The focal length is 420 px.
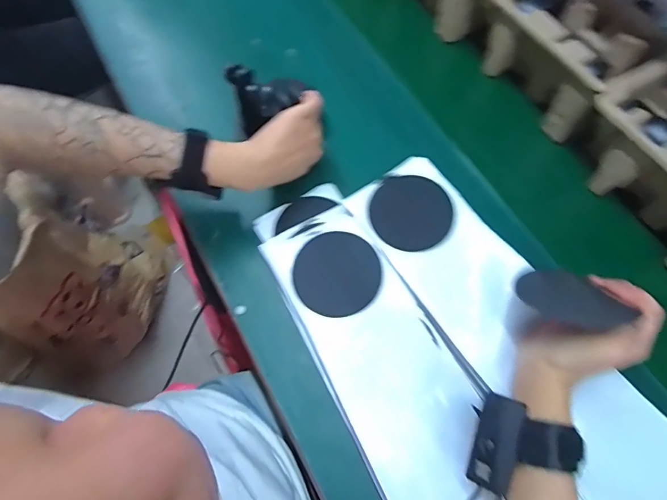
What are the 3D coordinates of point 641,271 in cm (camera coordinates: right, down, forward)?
(40.2, 2.9, 55.5)

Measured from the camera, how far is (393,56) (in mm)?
751

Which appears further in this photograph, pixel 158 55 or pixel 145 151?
pixel 158 55

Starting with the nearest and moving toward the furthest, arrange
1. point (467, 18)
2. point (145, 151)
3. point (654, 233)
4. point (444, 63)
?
1. point (145, 151)
2. point (654, 233)
3. point (467, 18)
4. point (444, 63)

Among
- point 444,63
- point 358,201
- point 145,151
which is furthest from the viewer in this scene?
point 444,63

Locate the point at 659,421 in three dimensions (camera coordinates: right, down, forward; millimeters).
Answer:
(304, 160, 396)

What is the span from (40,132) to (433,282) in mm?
381

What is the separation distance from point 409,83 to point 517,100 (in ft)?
0.64

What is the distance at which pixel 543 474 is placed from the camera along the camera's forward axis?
0.33m

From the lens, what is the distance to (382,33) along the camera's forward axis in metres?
0.77

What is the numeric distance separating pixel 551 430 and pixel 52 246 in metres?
0.73

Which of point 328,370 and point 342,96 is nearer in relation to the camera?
point 328,370

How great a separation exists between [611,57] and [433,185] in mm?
294

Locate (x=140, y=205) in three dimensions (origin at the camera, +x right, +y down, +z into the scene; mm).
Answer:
(-604, -138, 1330)

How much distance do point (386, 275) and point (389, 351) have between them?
7.8 cm

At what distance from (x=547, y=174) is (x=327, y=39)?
1.228ft

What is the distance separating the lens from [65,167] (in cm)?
37.8

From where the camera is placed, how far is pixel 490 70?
0.61 meters

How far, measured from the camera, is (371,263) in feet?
1.47

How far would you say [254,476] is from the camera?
17.87 inches

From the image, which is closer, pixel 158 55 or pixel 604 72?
pixel 604 72

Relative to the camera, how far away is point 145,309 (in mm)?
1101

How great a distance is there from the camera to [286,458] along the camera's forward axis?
50.0 cm
